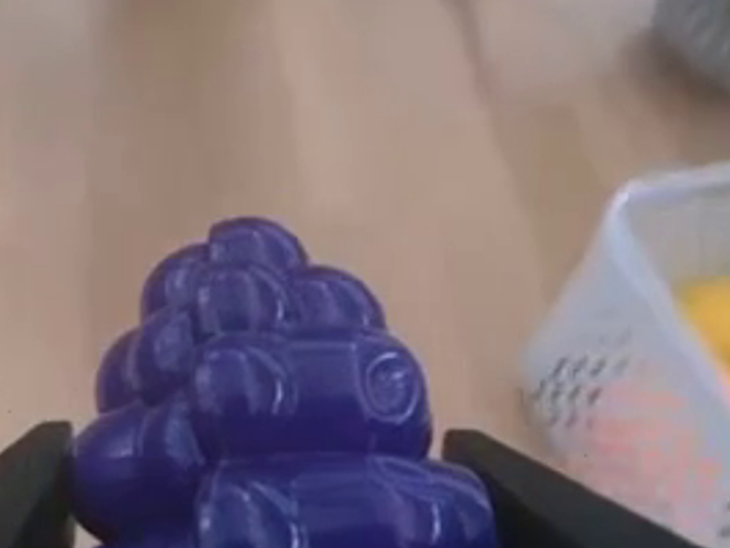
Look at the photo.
the surface at (359,152) depth value (centimetres): 40.0
the surface at (301,158) depth (from camera) (centimetres): 38.6
the surface at (144,210) distance from the surface at (103,447) (centimetres): 26.3
real distance the surface at (668,141) to the surface at (714,246) (centimetres): 13.4
the surface at (590,207)–the surface at (301,158) distance (centimetres): 13.1
the surface at (714,246) observed depth (centimetres): 34.7
